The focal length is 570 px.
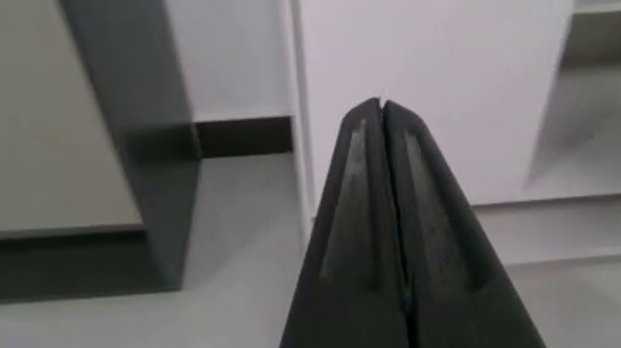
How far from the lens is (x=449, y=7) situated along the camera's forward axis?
1.207 ft

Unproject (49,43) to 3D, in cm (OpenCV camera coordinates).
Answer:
(-17.3, -8.7, 37.7)

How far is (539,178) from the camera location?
52.2cm

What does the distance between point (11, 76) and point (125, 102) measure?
86 millimetres

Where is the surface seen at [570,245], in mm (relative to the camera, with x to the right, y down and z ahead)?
(269, 74, 577)

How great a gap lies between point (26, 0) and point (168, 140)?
23.4cm

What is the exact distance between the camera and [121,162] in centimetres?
45.6

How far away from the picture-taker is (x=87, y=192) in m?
0.475

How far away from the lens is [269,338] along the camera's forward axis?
0.546m

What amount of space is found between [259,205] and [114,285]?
0.581ft

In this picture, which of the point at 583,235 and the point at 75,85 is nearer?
the point at 75,85

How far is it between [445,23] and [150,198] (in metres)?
0.297

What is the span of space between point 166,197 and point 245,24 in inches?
7.88

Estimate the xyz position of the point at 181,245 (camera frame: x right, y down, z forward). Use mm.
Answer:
(-134, 74, 603)

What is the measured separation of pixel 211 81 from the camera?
654mm

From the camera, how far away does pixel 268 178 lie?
0.694 metres

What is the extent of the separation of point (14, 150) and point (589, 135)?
51.9cm

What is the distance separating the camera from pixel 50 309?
22.89 inches

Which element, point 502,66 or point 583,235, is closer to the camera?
point 502,66

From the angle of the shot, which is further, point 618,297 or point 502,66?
point 618,297

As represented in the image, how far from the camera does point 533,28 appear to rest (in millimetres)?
380
